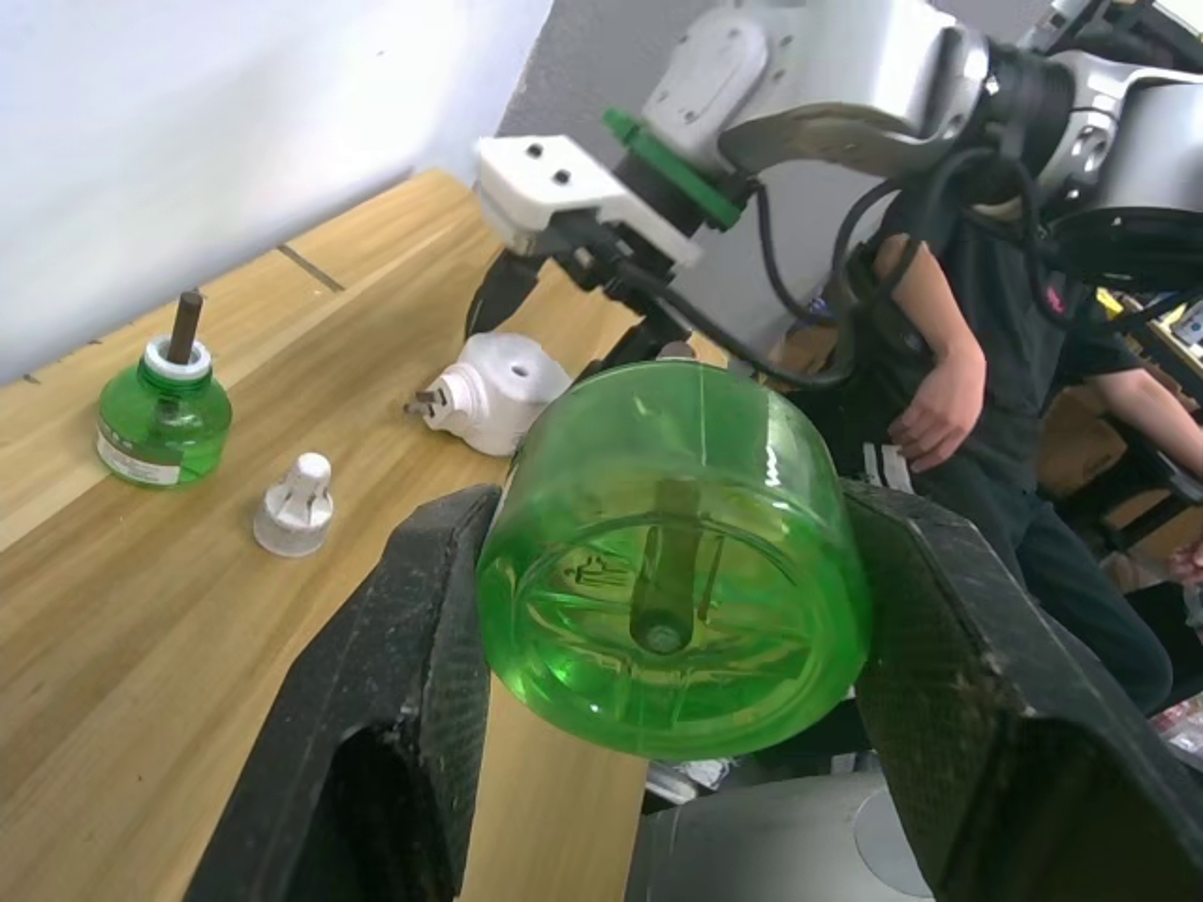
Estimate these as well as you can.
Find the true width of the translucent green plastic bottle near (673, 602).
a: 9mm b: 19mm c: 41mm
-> c
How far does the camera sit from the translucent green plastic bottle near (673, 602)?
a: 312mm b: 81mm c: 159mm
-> b
